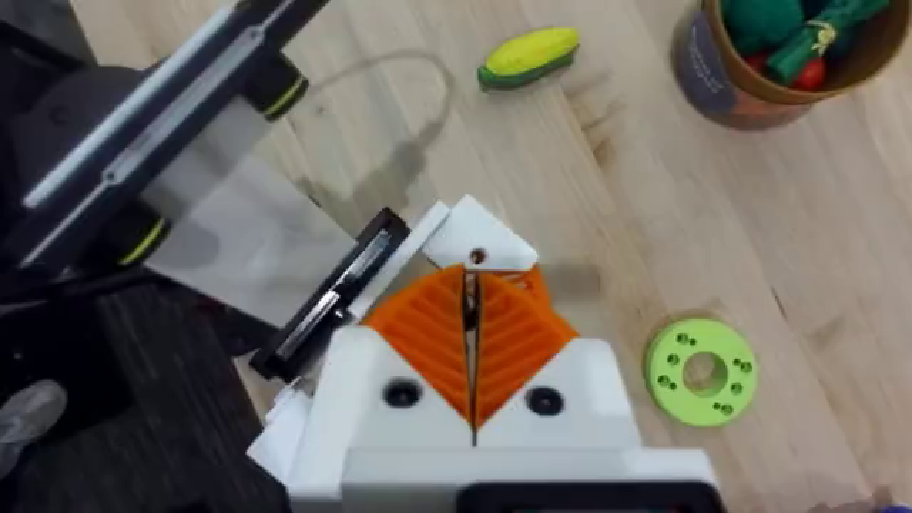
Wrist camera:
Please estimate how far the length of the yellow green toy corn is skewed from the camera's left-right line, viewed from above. ~25°
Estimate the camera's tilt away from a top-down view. ~0°
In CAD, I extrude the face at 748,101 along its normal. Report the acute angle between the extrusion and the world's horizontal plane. ~4°
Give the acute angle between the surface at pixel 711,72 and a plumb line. ~3°
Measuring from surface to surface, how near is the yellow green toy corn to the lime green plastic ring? ~23.4 centimetres
